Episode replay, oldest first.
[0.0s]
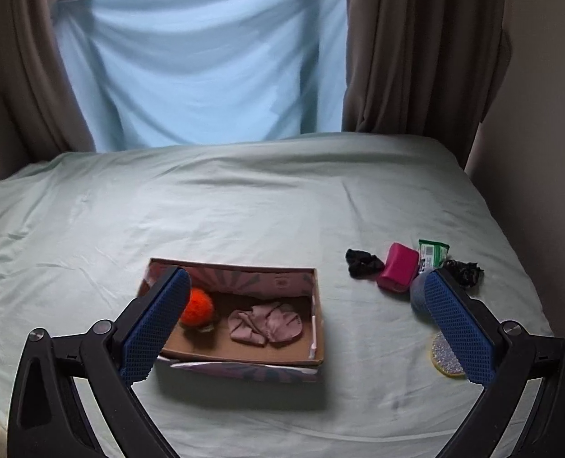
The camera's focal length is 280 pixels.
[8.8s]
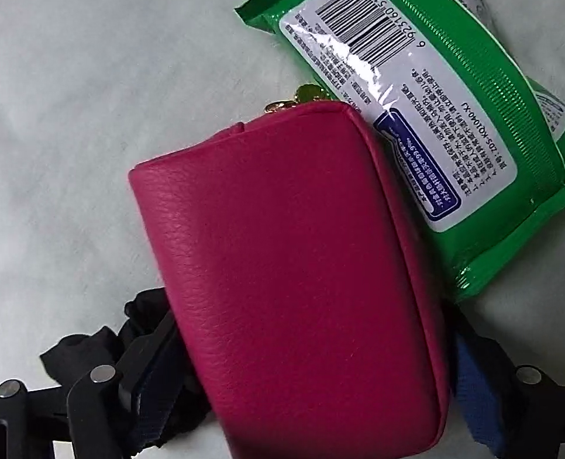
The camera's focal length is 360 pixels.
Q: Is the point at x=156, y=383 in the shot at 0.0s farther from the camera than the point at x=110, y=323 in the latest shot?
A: Yes.
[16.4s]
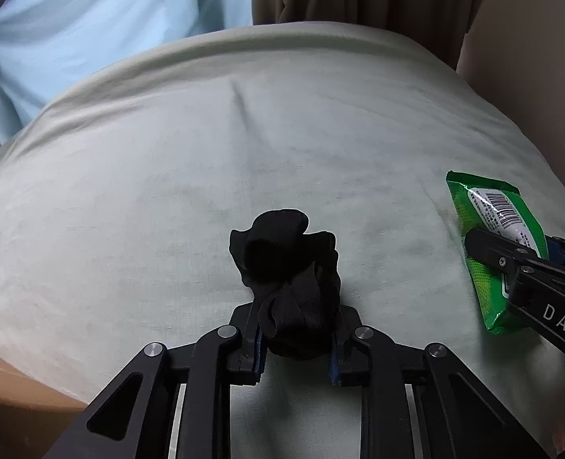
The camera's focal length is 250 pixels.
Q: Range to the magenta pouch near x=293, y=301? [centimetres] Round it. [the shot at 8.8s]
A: 9 cm.
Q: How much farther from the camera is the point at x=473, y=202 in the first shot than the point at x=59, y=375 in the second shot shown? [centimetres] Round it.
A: 55 cm.
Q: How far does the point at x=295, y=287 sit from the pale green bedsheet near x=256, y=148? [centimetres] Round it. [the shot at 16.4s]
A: 10 cm.
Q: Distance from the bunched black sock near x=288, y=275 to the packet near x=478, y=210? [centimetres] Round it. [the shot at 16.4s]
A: 10 cm.
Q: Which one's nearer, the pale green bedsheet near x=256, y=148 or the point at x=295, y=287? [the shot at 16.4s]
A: The point at x=295, y=287.
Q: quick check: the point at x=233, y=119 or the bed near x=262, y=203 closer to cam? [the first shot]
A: The bed near x=262, y=203.
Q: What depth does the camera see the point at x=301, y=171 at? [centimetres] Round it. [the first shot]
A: 77 cm.
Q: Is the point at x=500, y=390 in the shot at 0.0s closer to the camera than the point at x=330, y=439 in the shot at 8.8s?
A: Yes.
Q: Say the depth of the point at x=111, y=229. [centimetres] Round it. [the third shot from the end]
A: 66 cm.
